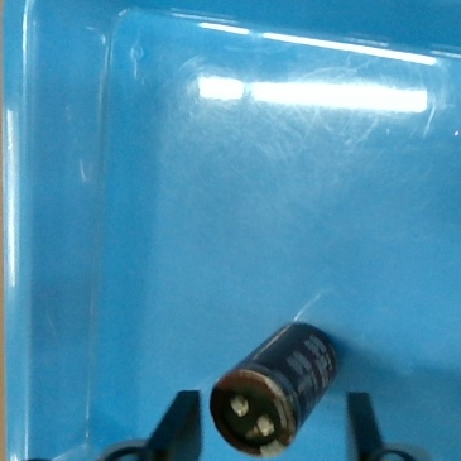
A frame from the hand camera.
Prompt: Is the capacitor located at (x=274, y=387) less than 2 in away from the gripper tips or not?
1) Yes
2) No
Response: 1

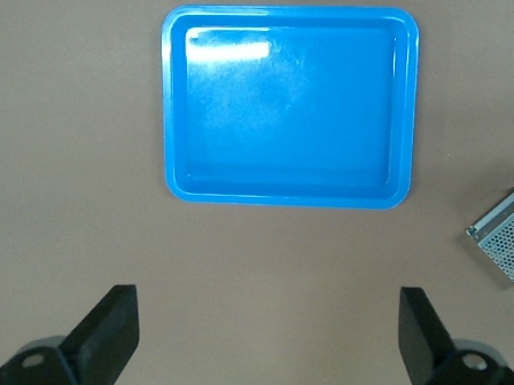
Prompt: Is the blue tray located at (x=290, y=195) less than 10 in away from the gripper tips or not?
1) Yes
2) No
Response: 2

